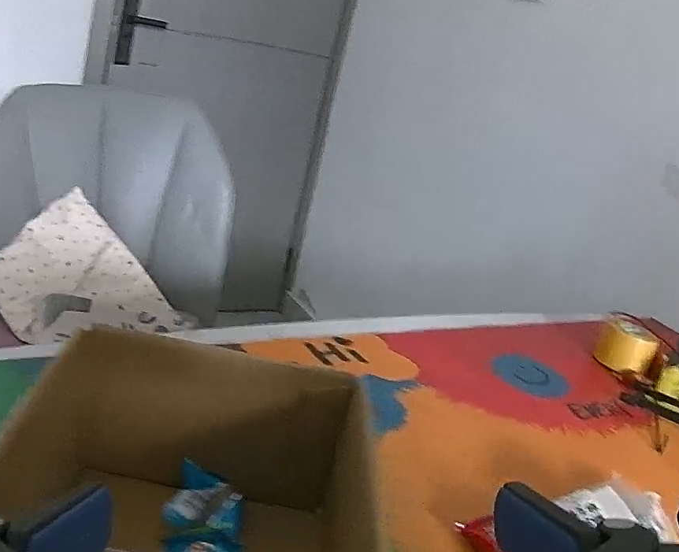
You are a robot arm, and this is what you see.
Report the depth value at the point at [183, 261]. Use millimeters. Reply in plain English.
The range from the camera to the point at [183, 261] is 1031 millimeters.
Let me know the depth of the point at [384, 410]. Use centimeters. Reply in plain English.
The point at [384, 410] appears at a camera distance of 47.5 centimeters.
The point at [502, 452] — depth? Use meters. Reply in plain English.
Relative to the camera, the point at [502, 452] sits at a depth of 0.453 meters.
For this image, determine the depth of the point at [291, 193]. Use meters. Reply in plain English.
The range from the camera to the point at [291, 193] is 2.158 meters.
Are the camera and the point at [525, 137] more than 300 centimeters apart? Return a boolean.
False
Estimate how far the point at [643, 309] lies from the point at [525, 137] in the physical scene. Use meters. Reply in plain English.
The distance separating the point at [525, 137] and the point at [643, 309] is roughly 0.503 meters.
